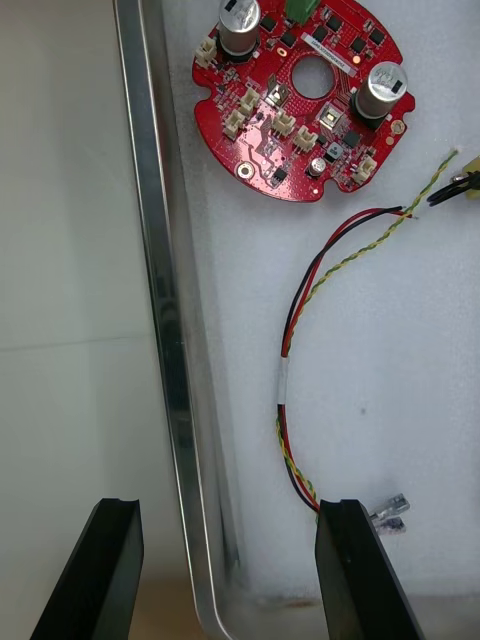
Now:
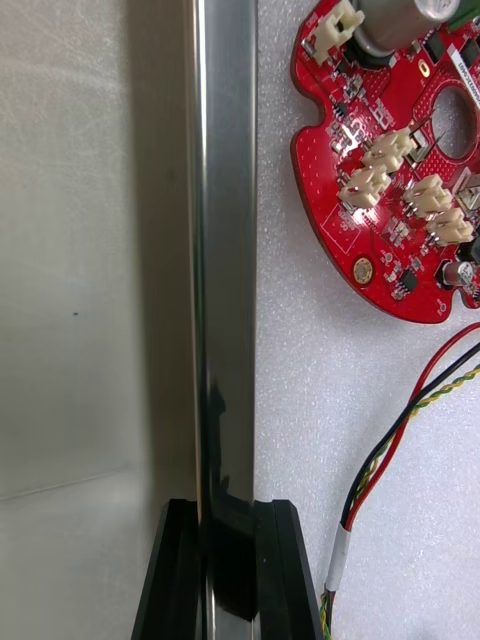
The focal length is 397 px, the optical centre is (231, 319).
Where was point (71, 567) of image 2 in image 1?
out of view
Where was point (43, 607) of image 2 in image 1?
out of view
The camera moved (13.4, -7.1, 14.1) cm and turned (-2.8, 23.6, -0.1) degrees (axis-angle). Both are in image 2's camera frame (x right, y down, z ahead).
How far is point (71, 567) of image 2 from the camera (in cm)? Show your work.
Match in image 1: out of view, so can't triangulate
Depth by eye ≈ 10.1 cm
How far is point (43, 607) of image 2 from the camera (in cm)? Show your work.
Match in image 1: out of view, so can't triangulate
Depth by eye ≈ 10.0 cm
